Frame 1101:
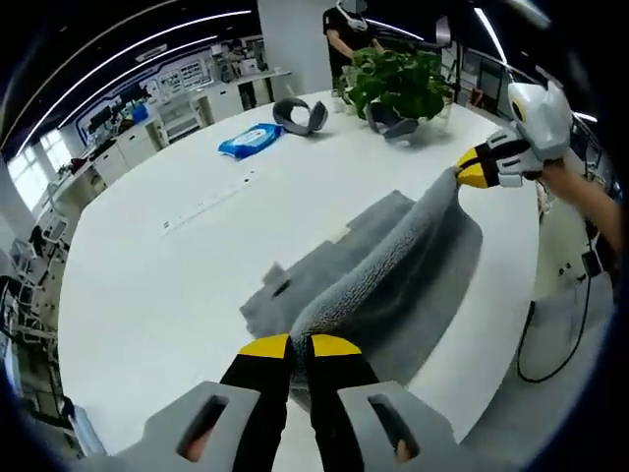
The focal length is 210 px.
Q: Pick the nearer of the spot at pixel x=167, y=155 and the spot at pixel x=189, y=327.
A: spot at pixel x=189, y=327
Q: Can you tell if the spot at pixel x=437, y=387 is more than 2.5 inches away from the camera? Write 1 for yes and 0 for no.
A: 1
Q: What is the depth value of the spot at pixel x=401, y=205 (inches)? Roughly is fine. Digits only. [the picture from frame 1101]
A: 13
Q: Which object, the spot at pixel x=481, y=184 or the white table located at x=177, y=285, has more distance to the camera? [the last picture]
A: white table located at x=177, y=285
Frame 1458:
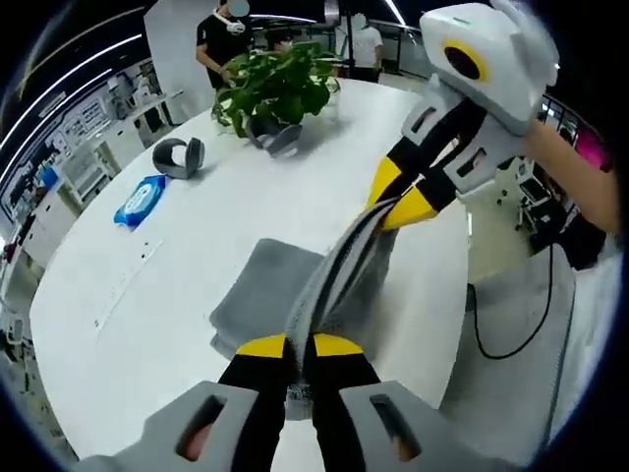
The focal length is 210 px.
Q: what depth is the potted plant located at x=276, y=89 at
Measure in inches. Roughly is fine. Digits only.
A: 17
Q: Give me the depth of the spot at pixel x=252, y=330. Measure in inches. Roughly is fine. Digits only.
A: 10
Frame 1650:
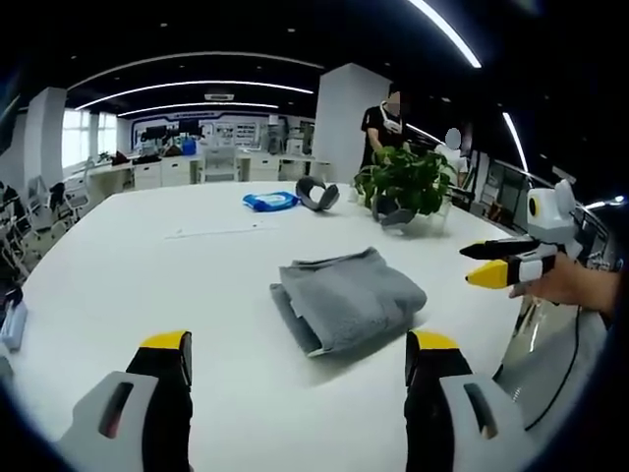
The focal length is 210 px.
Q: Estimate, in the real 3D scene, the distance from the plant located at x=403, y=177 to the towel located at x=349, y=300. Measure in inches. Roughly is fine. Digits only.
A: 22
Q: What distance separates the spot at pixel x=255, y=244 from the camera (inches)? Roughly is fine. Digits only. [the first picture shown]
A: 12
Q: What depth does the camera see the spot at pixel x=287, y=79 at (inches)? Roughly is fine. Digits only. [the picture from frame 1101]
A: 97
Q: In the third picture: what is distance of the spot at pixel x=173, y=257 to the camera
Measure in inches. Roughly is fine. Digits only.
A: 14
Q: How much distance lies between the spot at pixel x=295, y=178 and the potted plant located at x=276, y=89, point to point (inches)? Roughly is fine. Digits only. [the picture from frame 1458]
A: 10
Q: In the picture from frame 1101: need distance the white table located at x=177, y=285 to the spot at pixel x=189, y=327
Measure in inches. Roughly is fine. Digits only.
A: 3
